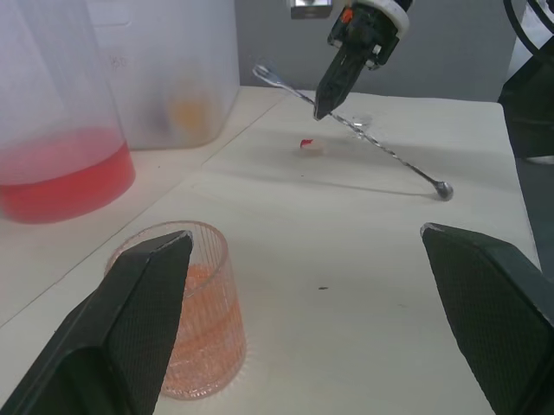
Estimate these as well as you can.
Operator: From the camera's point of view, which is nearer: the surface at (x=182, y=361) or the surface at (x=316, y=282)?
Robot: the surface at (x=182, y=361)
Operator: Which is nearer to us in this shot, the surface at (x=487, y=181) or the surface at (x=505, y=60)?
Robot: the surface at (x=487, y=181)
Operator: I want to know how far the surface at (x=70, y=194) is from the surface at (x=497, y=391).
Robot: about 16.6 inches
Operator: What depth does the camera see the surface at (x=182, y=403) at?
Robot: about 8.4 inches
